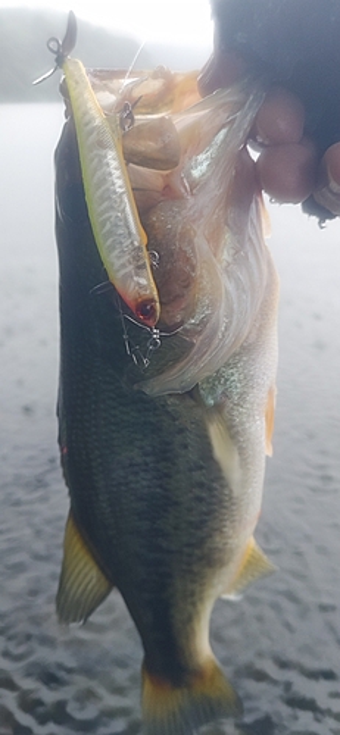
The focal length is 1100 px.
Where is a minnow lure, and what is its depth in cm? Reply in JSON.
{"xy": [108, 188], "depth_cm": 38.1}
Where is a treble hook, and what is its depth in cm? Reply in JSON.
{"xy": [61, 47], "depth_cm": 40.0}
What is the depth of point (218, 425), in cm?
49.7
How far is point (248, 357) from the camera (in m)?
0.496
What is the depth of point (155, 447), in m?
0.492
